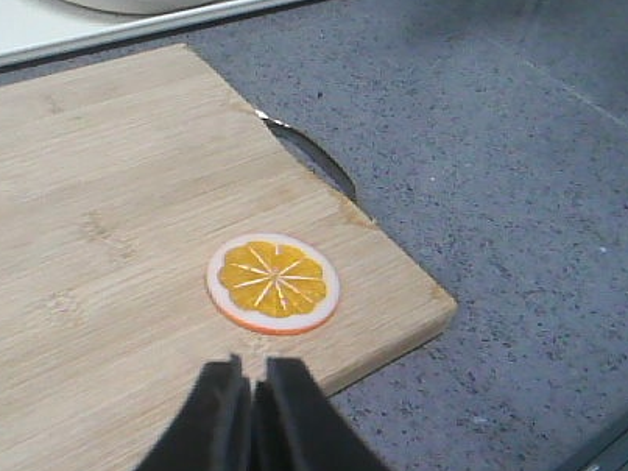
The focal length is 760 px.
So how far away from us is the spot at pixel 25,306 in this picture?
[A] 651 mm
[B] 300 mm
[B] 300 mm
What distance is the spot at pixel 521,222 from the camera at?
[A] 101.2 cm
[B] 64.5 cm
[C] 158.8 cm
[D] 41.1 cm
[D] 41.1 cm
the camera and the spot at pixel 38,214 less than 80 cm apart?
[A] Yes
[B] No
[A] Yes
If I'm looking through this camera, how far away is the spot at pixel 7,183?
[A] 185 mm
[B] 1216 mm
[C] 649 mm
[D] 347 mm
[D] 347 mm
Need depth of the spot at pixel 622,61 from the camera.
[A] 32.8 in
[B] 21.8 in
[B] 21.8 in
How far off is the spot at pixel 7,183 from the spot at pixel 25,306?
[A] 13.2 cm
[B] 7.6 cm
[B] 7.6 cm
